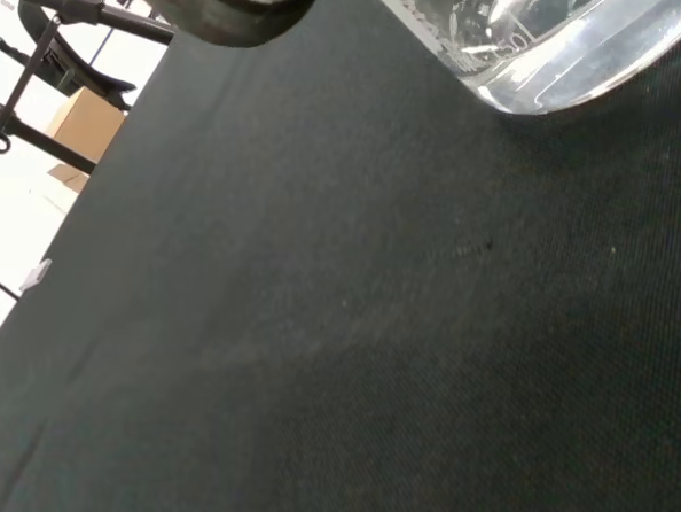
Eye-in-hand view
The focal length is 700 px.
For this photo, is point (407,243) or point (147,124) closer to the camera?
Point (407,243)
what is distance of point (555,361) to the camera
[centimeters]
10.9 cm
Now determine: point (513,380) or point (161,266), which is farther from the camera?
Point (161,266)
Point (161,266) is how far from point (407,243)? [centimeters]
15.8 cm
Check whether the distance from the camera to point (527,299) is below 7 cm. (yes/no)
No
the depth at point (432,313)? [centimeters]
13.8 cm
